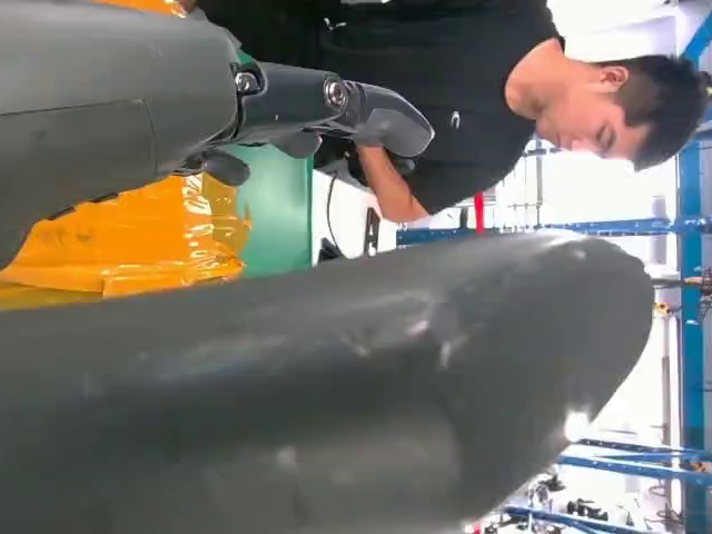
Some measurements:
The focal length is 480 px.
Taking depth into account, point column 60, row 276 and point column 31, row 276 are 2.3 cm apart.
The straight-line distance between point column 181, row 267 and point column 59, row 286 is 15.2 cm.
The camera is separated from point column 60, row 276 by 37.0 cm.
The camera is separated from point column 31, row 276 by 35.0 cm.
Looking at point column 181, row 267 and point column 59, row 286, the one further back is point column 181, row 267.
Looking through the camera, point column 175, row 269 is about 50.1 cm away.
